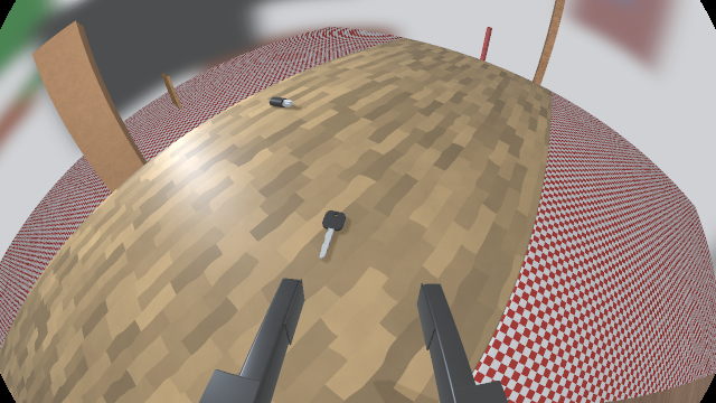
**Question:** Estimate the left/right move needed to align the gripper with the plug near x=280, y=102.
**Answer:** 14.3 cm to the left

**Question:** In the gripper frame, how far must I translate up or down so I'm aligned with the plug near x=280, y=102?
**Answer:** 13.8 cm up

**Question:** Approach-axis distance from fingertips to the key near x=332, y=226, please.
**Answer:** about 8.5 cm

